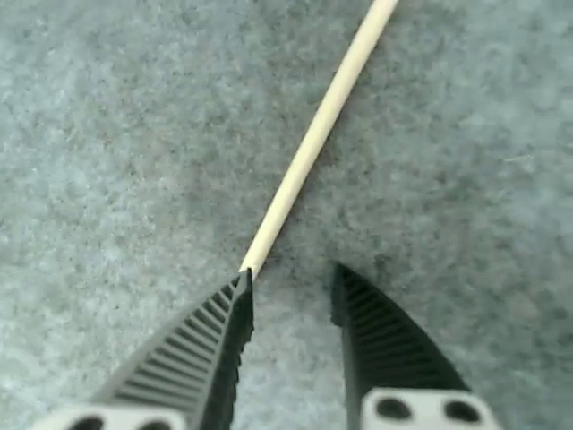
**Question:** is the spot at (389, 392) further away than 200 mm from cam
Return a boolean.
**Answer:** false

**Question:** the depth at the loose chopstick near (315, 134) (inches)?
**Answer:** about 4 in

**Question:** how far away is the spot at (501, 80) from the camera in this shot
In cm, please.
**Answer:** about 10 cm

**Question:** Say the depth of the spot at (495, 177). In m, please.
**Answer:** about 0.10 m

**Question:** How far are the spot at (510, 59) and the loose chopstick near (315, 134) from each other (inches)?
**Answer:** about 2 in

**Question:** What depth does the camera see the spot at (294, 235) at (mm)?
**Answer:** about 115 mm

